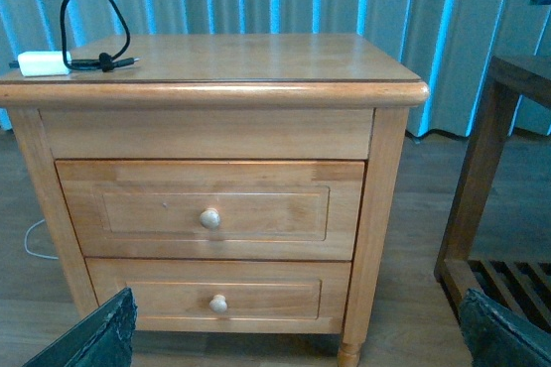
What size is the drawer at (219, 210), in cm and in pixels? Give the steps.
Real span ≈ 36.7 cm
Endpoints: (68, 209), (357, 211)
Apparent span = √((357 − 68)² + (211 − 209)²) = 289 px
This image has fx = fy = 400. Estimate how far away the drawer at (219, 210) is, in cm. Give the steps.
Depth = focal length × real span ÷ apparent span = 400 × 36.7 ÷ 289 = 50.8 cm
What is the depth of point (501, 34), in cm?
141.5
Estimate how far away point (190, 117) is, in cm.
43.6
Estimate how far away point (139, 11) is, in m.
1.41
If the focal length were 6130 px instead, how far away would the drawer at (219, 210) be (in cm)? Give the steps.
Depth = focal length × real span ÷ apparent span = 6130 × 36.7 ÷ 289 = 778.4 cm
